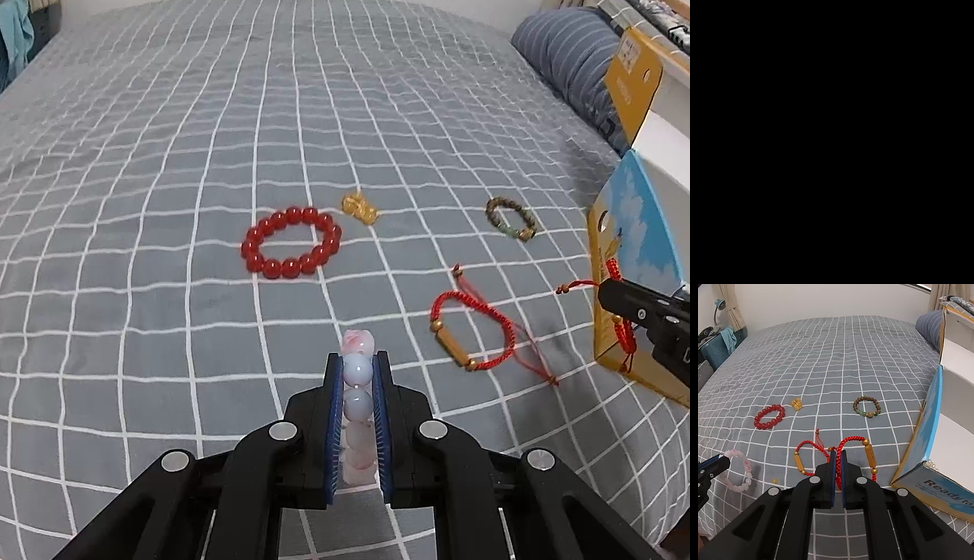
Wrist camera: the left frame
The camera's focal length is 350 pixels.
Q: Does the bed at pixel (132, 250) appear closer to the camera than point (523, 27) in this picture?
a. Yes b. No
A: a
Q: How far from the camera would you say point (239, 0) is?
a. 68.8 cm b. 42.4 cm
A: a
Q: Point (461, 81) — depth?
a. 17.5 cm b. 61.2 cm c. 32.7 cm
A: b
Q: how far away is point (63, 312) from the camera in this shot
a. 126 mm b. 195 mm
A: b
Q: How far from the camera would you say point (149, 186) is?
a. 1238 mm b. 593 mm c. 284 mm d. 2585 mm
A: c
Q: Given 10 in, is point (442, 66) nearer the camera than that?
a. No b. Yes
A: a
